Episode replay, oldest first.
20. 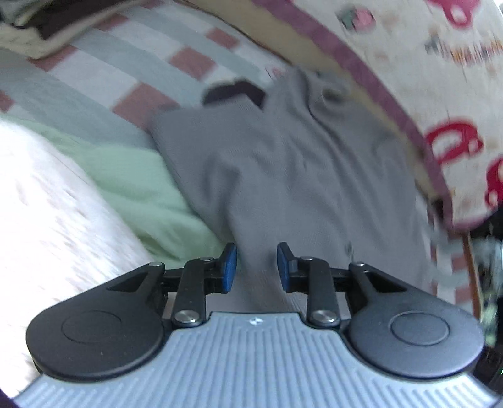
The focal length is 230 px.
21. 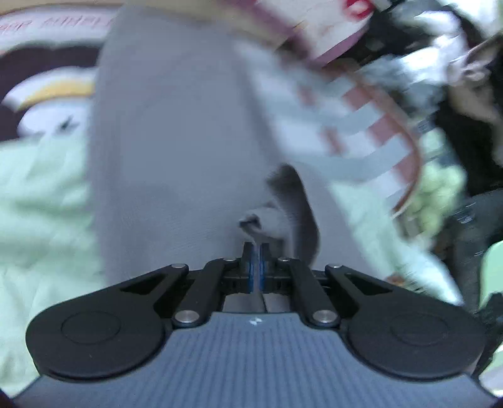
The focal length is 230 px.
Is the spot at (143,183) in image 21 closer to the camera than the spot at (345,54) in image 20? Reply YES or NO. YES
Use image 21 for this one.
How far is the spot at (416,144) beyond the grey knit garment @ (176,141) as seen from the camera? 217 millimeters
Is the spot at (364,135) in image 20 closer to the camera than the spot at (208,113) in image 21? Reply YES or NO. NO
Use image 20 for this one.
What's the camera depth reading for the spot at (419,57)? 338 millimeters
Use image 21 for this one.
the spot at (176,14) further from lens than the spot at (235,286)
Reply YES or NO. YES
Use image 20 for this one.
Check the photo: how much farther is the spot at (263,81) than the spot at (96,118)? 188 millimeters
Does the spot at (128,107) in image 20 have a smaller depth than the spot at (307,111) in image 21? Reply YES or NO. YES
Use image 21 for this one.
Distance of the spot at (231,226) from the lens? 213 millimeters
